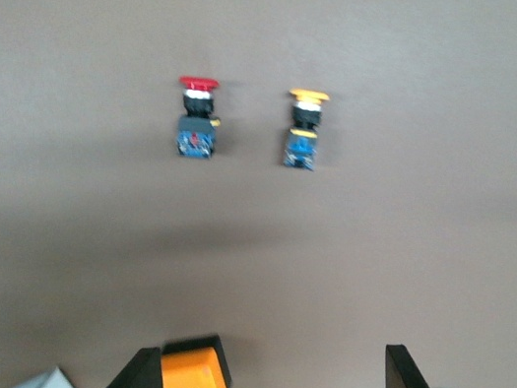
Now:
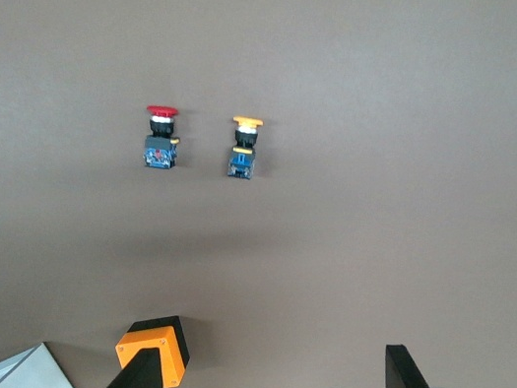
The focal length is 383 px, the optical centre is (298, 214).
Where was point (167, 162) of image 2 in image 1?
[207, 150]
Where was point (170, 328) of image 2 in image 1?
[211, 350]
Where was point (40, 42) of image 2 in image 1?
out of view
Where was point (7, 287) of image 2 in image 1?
[12, 304]
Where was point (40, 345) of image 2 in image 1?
[55, 370]
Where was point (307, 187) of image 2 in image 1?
[379, 178]
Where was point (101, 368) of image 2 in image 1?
out of view
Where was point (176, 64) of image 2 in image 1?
[216, 21]
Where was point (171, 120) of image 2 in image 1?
[211, 95]
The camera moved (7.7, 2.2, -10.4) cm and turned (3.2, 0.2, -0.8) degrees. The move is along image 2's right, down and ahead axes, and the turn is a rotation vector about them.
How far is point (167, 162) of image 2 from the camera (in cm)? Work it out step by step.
Same point in image 1: (207, 150)
Lens distortion: small
With the camera's turn undone = (207, 150) rotated by (-3.2, -0.2, 0.8) degrees = (207, 171)
Shift in x = 207 - 167 = 40 px
Pixels from centre = 207 - 298 = -91 px
Depth = (focal length · move right - pixels from centre · move ahead) / shift = (383 · 7.7 - (-91) · (-10.4)) / 40 = (2949.1 - 946.4) / 40 = 2002.7 / 40 = 50.1 cm
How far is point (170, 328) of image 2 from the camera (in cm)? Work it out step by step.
Same point in image 1: (211, 350)
Lens distortion: small
With the camera's turn undone = (211, 350) rotated by (-3.2, -0.2, 0.8) degrees = (206, 373)
Shift in y = 373 - 328 = 45 px
Pixels from centre = 373 - 214 = 159 px
Depth = (focal length · move down - pixels from centre · move ahead) / shift = (383 · 2.2 - 159 · (-10.4)) / 45 = (842.6 - (-1653.6)) / 45 = 2496.2 / 45 = 55.5 cm
